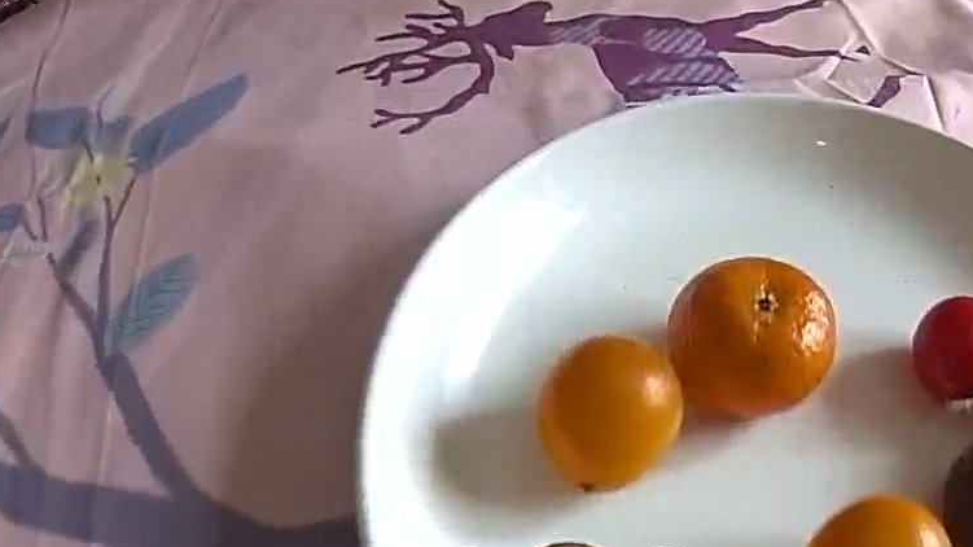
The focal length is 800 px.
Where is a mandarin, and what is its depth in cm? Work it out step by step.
Position in the image: (753, 336)
Edges: (727, 259), (778, 413)
Apparent size = √((778 − 727)² + (413 − 259)²) = 162 px
True size ≈ 4.2 cm
Distance from the camera = focal length × true size / apparent size = 800 × 4.2 / 162 = 20.7 cm
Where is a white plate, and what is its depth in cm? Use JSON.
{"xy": [695, 171], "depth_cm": 25.5}
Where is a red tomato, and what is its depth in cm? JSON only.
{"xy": [956, 349], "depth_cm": 20.8}
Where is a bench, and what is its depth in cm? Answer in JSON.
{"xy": [47, 379], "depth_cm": 22.8}
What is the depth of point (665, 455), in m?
0.211
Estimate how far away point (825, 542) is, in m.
0.169
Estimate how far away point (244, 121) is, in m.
0.295
